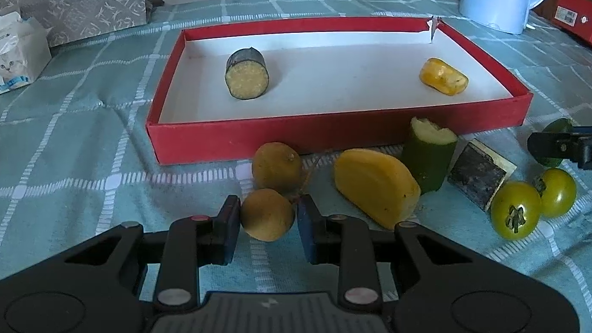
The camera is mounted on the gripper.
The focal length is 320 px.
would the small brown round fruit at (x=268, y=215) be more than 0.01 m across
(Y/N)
Y

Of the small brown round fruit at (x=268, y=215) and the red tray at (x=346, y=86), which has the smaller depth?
It's the small brown round fruit.

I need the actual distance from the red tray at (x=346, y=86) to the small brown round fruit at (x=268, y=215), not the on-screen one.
Somewhere around 18.0 cm.

